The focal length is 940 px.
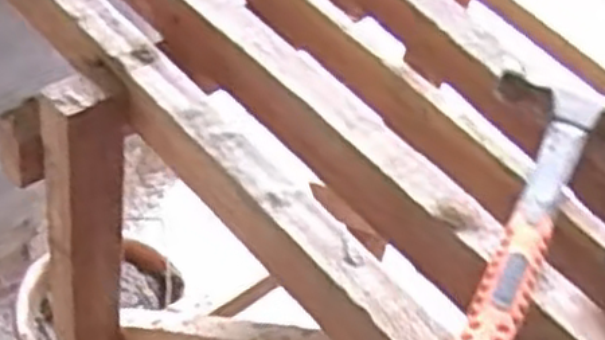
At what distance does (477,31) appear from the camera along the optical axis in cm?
80.5

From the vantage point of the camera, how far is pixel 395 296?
24.11 inches

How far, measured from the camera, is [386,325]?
595 mm

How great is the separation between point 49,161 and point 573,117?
1.333 feet

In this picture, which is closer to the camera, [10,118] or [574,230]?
[574,230]

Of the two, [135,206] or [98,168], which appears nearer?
[98,168]

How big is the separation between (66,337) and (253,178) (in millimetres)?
353

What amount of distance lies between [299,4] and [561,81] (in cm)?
22.7

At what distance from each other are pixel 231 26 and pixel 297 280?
0.781ft

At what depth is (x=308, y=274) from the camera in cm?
63.4

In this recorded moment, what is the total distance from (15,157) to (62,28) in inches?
4.42

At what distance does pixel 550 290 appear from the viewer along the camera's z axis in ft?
2.03

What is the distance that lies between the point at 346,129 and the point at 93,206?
237mm

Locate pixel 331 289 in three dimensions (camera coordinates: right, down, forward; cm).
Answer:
(1.9, 7.9, 62.3)

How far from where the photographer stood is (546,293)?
0.62 metres

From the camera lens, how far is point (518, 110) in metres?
0.75

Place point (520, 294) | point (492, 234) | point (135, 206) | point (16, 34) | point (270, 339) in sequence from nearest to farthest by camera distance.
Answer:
point (520, 294), point (492, 234), point (270, 339), point (16, 34), point (135, 206)

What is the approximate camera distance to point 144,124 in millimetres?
722

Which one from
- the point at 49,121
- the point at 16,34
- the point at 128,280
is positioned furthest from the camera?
the point at 128,280

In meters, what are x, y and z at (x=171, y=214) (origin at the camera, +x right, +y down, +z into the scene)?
(-0.237, 0.080, 1.698)

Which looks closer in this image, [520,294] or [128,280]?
[520,294]

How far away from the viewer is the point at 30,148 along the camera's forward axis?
2.397ft

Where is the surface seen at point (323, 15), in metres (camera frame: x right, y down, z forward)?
(0.017, -0.130, 0.799)
